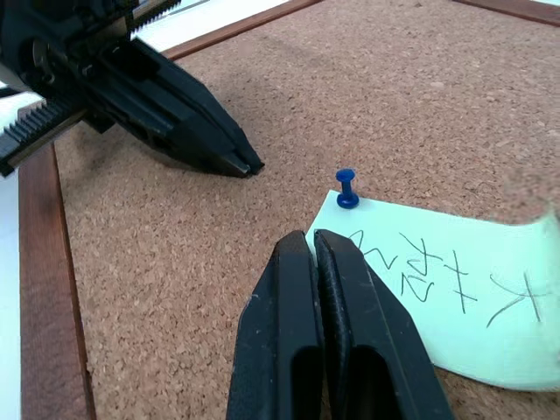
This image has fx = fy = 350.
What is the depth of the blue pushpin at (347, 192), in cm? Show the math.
True size ≈ 1.5 cm
Edge pixels: (347, 168), (348, 208)
Apparent size = √((348 − 347)² + (208 − 168)²) = 40 px
Depth = focal length × true size ÷ apparent size = 350 × 1.5 ÷ 40 = 13.1 cm
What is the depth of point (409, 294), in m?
0.101
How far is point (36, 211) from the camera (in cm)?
15.6
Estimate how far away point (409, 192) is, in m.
0.127
